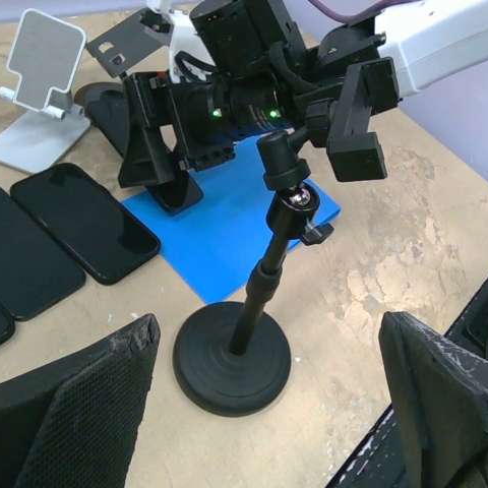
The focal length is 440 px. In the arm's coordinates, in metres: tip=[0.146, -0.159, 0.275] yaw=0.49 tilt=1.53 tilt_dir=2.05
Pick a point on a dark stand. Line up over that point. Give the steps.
Dark stand: at (233, 355)
Spot straight below the gripper: (185, 483)
Offset right in the image ≈ 0.025 m
Offset up in the image ≈ 0.109 m
Image right, in the arm's axes = (cos(yaw), sin(yaw)) = (cos(0.49), sin(0.49)) = (0.882, 0.471)
Image up, in the arm's axes = (-sin(yaw), cos(yaw)) = (-0.471, 0.882)
Move = offset right × image right + offset up × image up = 0.025 × (0.882, 0.471) + 0.109 × (-0.471, 0.882) = (-0.029, 0.108) m
Goal = tip + move = (0.146, -0.159) + (-0.029, 0.108) = (0.117, -0.051) m
Distance to move = √((-0.029)² + 0.108²) = 0.112 m
Lined up before the move (within 0.02 m)? 0.112 ≥ 0.02, so no
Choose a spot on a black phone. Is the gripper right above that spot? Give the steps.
Black phone: at (65, 200)
Spot straight below the gripper: (185, 483)
Offset right in the image ≈ -0.166 m
Offset up in the image ≈ 0.250 m
Image right, in the arm's axes = (cos(yaw), sin(yaw)) = (cos(0.49), sin(0.49)) = (0.882, 0.471)
Image up, in the arm's axes = (-sin(yaw), cos(yaw)) = (-0.471, 0.882)
Move = offset right × image right + offset up × image up = -0.166 × (0.882, 0.471) + 0.250 × (-0.471, 0.882) = (-0.264, 0.142) m
Goal = tip + move = (0.146, -0.159) + (-0.264, 0.142) = (-0.118, -0.017) m
Distance to move = √((-0.264)² + 0.142²) = 0.300 m
Lined up (within 0.02 m)? 0.300 ≥ 0.02, so no
